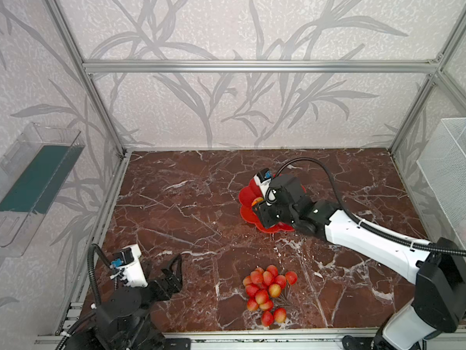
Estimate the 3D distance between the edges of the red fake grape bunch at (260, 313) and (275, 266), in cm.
13.9
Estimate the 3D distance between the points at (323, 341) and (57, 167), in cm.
82.3
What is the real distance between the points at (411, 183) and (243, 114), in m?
0.745
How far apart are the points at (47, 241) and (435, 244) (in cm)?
96.1
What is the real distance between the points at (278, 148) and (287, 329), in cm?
72.1
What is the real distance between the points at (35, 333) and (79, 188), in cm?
43.7
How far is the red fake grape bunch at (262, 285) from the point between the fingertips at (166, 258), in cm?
29.7
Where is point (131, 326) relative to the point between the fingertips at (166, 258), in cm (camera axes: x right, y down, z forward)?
-1.2, 7.1, -18.8
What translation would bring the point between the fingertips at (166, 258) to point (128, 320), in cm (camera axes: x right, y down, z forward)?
-0.9, 5.0, -20.6
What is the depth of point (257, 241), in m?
0.968
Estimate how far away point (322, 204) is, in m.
0.623
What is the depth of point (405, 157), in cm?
121.4
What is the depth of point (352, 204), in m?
1.071
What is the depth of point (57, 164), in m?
0.688
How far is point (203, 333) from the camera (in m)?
0.799
